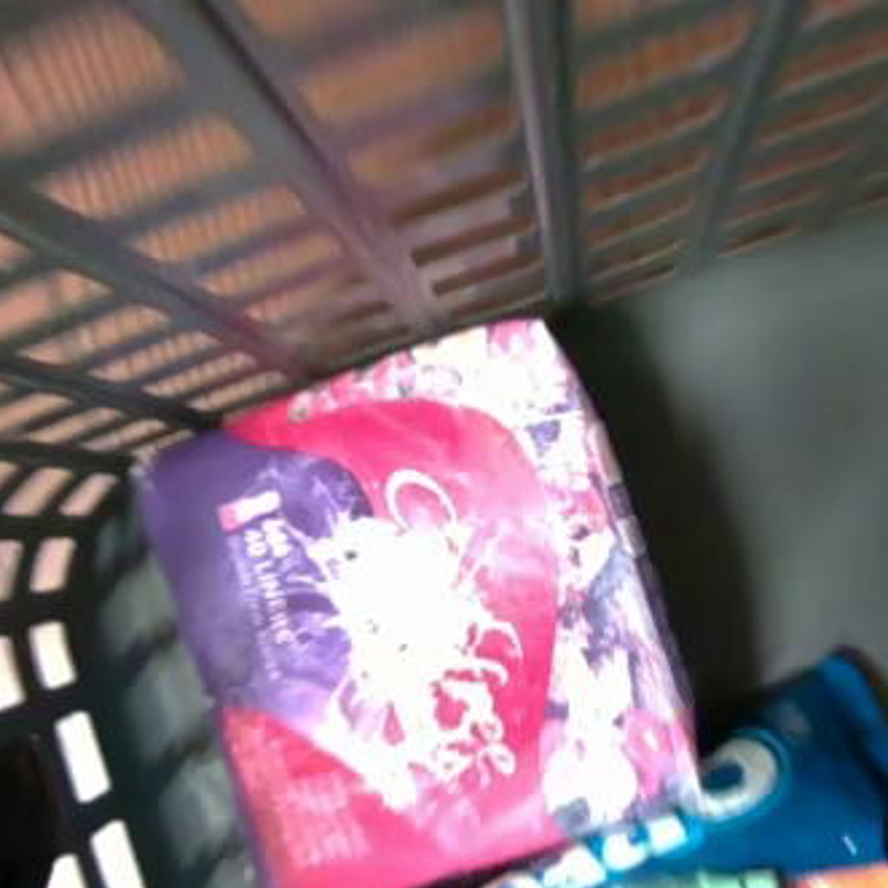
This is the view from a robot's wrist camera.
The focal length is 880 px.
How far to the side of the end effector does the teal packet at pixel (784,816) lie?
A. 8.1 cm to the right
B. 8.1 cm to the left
A
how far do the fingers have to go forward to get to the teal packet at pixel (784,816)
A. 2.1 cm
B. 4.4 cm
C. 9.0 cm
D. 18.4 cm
C
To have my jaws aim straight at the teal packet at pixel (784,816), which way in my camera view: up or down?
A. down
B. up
A
